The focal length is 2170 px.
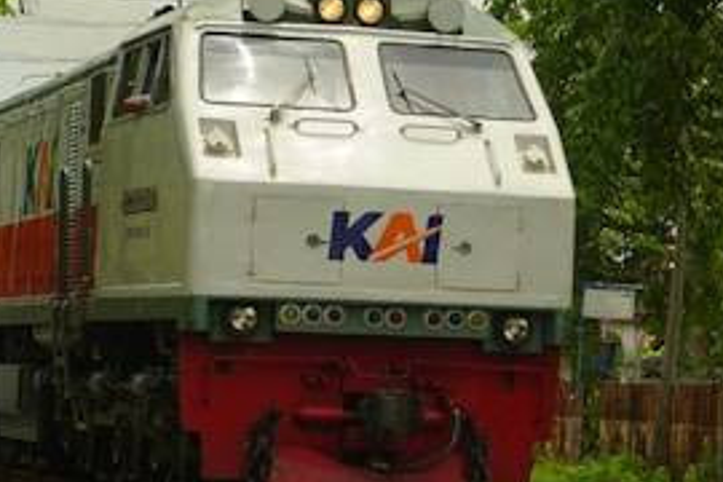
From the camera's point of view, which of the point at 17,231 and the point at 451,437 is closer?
the point at 451,437

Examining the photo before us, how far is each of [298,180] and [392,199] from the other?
1.97 ft

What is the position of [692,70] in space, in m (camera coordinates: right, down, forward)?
(2.89, -1.48, 18.83)

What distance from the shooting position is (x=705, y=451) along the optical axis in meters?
23.0

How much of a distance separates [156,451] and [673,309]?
41.3 ft

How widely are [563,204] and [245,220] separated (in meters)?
2.08

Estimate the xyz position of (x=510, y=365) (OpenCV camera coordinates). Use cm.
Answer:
(95, 80, 1385)

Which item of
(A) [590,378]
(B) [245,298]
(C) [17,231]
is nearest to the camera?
(B) [245,298]

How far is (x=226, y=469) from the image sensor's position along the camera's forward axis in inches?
524

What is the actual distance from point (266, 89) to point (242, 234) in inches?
45.7

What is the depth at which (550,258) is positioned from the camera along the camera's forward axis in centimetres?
1365

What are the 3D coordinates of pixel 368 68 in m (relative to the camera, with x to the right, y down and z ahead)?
(0.04, -1.12, 14.07)

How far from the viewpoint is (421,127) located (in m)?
13.8

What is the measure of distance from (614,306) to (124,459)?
27.9ft

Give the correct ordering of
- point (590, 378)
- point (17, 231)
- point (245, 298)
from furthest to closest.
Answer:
point (590, 378) → point (17, 231) → point (245, 298)

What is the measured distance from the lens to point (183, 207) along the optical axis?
13.2 m

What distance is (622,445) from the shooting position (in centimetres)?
2673

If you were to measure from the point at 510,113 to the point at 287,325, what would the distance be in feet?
7.27

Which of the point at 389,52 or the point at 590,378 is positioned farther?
the point at 590,378

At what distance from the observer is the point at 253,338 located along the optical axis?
13.1m

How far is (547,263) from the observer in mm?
13641

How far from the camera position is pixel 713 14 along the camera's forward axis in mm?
18623

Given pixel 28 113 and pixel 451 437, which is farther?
pixel 28 113
